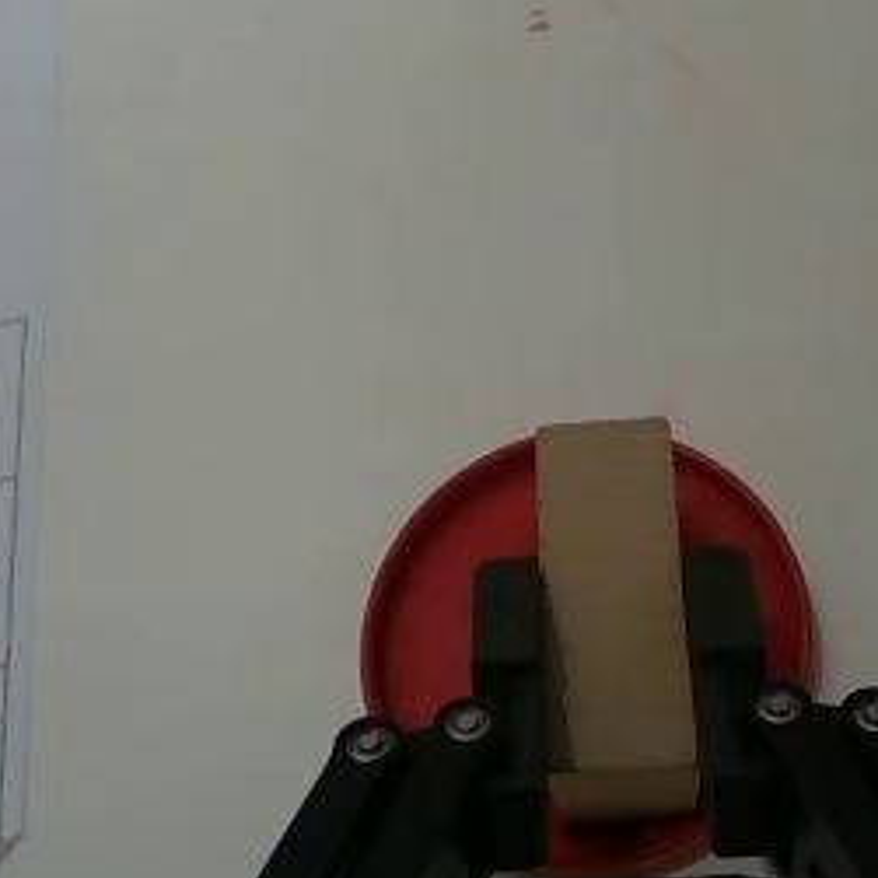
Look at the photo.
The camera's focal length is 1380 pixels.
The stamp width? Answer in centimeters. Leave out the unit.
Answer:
1.6
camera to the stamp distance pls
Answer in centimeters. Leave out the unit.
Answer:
17.1
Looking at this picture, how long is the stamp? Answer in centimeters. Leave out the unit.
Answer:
4.8
